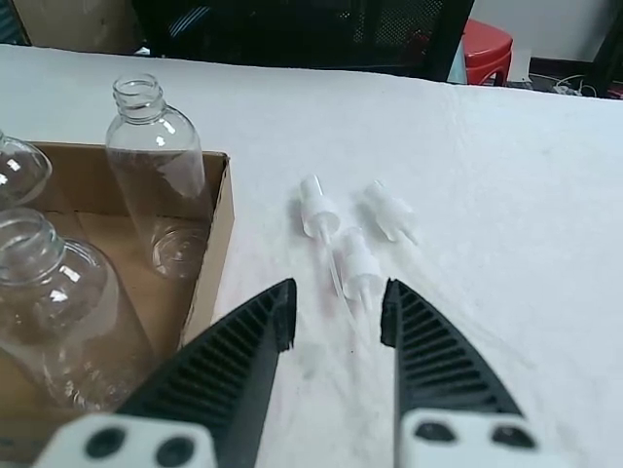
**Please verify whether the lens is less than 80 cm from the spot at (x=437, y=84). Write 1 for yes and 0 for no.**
1

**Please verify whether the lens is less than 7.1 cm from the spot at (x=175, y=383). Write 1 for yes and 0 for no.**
0

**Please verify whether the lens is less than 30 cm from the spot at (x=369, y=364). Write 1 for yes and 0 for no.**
1

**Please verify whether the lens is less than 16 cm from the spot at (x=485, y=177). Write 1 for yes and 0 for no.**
0

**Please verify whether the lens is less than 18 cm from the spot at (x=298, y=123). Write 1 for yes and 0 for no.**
0

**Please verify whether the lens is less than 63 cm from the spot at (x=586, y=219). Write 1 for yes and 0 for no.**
1

